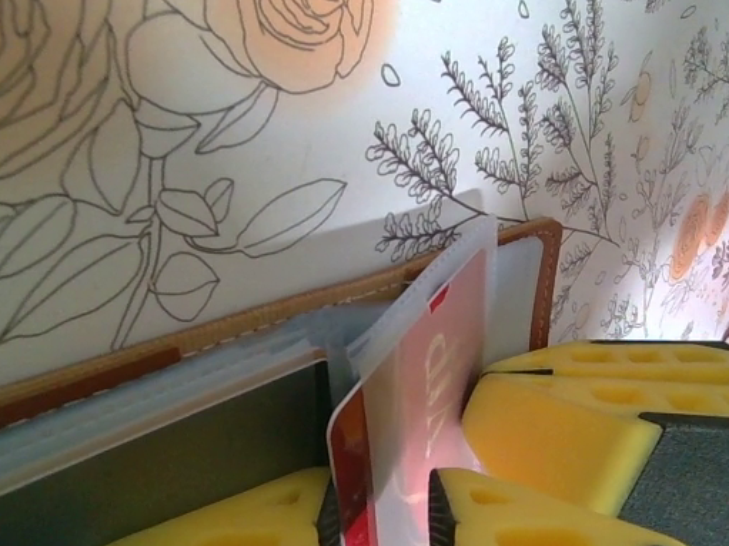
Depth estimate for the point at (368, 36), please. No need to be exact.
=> The camera is 83 millimetres from the point at (368, 36).
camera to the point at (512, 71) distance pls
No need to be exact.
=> Roughly 110 millimetres from the viewpoint.
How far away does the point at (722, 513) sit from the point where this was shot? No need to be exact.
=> The depth is 90 millimetres.
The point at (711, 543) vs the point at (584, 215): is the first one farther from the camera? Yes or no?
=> No
